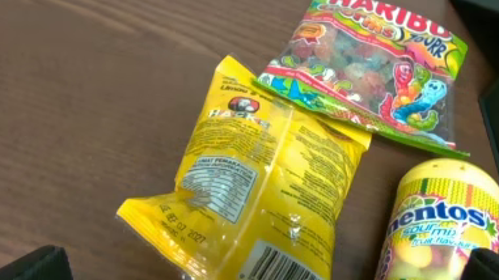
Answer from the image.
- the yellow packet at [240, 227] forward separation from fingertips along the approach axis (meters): 0.079
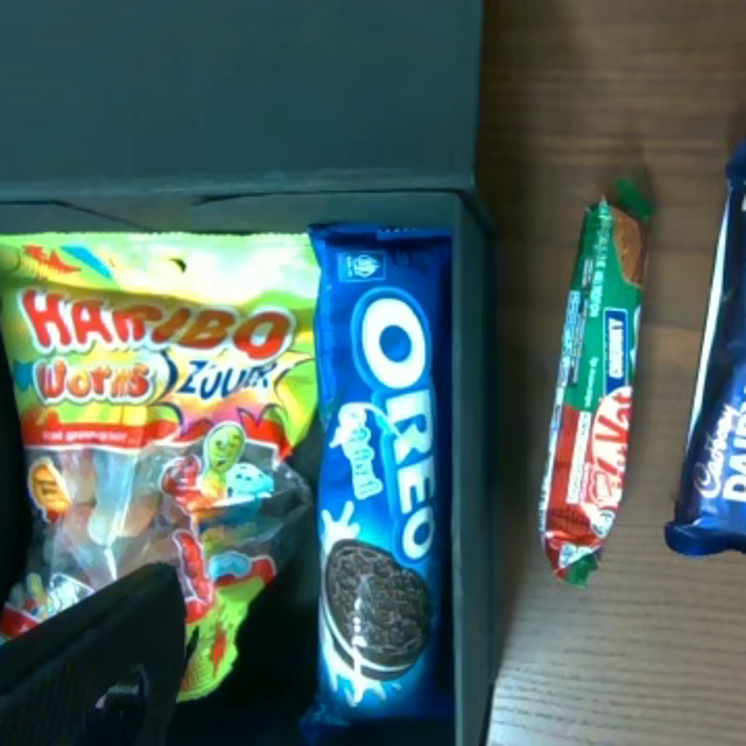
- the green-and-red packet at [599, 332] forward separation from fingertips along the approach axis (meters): 0.141
